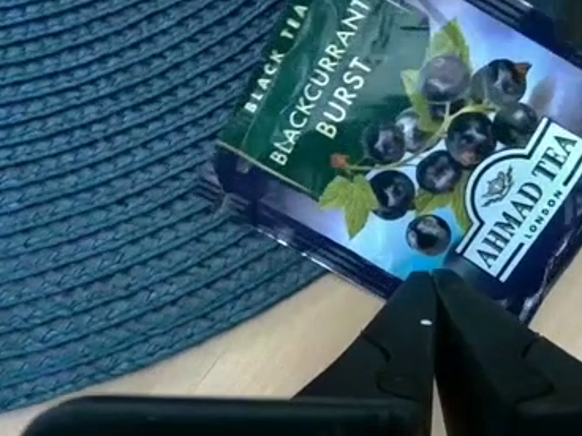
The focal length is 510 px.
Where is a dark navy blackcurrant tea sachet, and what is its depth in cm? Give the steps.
Location: (442, 136)
Edge pixels: (351, 279), (517, 1)
Apparent span = √((517 - 351)² + (279 - 1)²) = 324 px
Physical span ≈ 6.2 cm
Distance = focal length × physical span / apparent span = 510 × 6.2 / 324 = 9.8 cm
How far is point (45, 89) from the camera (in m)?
0.113
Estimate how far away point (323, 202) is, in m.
0.103
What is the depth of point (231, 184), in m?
0.105
